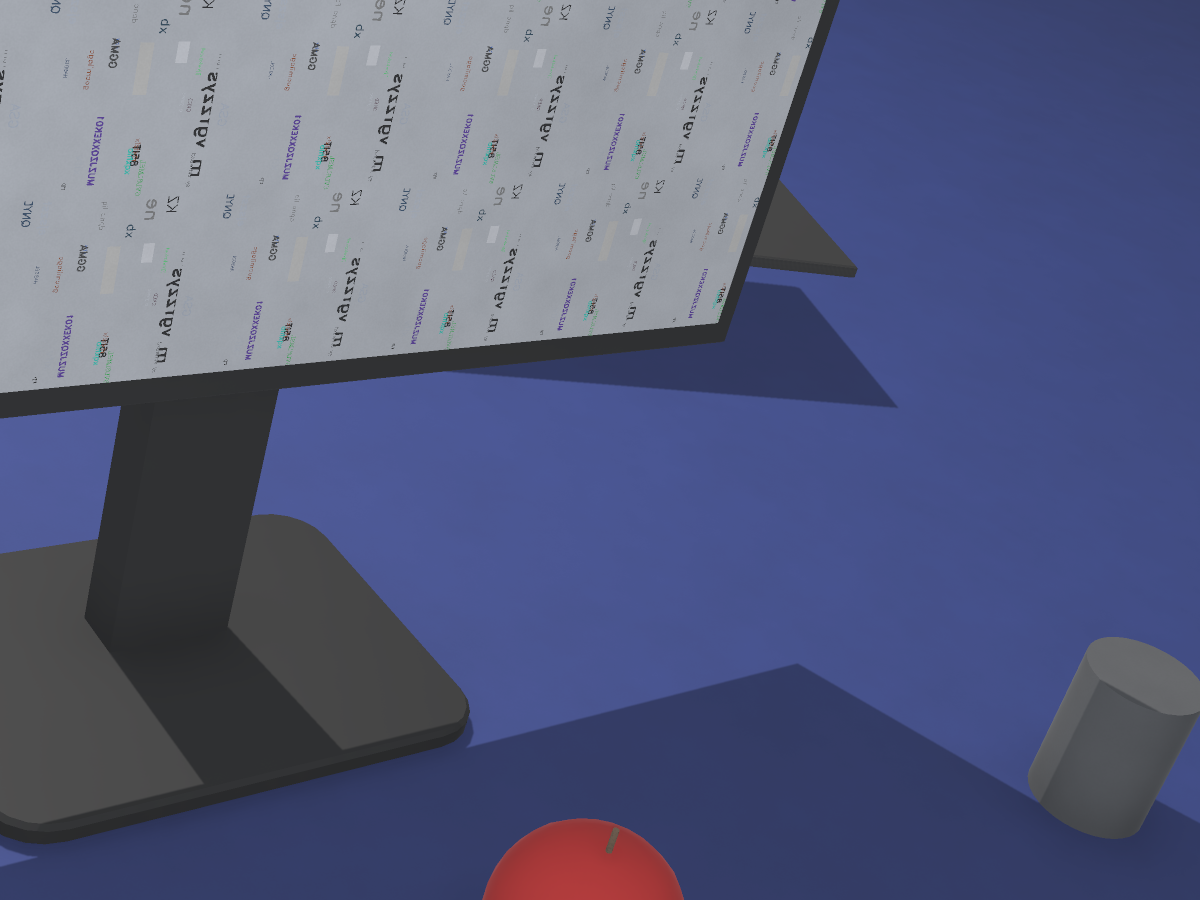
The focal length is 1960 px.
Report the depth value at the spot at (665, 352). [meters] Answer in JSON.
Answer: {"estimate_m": 1.234}
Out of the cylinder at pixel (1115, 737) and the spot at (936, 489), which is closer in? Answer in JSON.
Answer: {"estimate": "cylinder at pixel (1115, 737)"}
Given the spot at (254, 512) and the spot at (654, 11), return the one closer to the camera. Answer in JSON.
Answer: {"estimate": "spot at (654, 11)"}
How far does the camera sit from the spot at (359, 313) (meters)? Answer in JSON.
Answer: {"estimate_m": 0.783}
